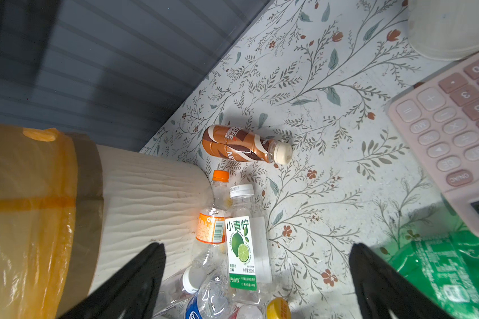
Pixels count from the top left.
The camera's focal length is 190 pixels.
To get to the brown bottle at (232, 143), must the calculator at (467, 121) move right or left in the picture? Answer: left
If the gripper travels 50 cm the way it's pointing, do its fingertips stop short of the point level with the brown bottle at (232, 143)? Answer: no
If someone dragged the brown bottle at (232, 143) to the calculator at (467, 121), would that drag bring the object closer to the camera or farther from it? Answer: closer
